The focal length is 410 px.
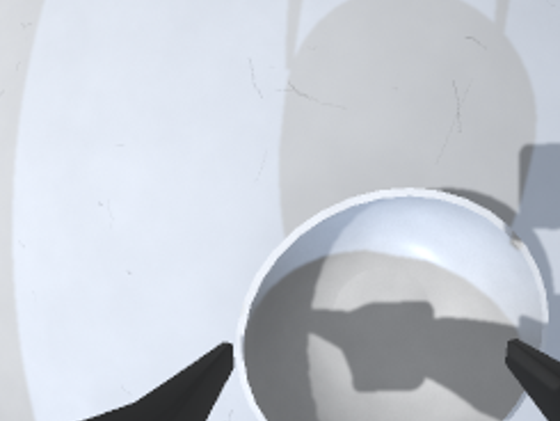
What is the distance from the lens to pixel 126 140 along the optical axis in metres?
0.207

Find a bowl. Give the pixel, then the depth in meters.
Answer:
[389, 332], 0.199 meters

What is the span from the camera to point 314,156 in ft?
0.656

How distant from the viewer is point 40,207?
0.702ft

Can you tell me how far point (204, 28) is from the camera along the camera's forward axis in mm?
200

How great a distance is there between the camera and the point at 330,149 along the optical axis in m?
0.199

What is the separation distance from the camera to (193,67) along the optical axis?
202 millimetres

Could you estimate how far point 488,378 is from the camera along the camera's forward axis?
0.554 ft
